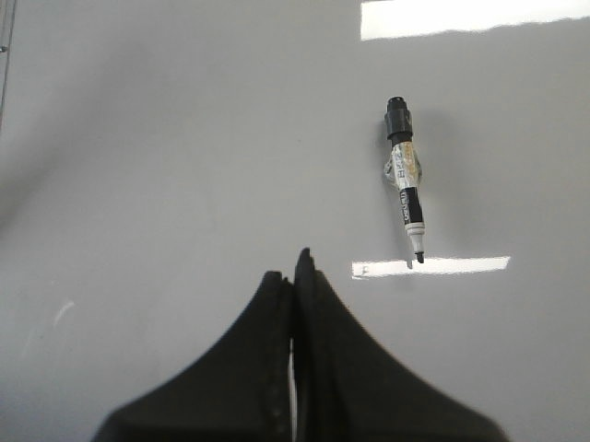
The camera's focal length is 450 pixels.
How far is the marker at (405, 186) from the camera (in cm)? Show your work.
Real size ≈ 13.3 cm
Edge pixels: (389, 100), (420, 262)
Size in the image = √((420 − 389)² + (262 − 100)²) = 165 px
Distance = focal length × real size / size in the image = 450 × 13.3 / 165 = 36.3 cm
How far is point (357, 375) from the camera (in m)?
0.07
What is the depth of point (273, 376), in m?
0.07
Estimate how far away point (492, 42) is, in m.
0.41
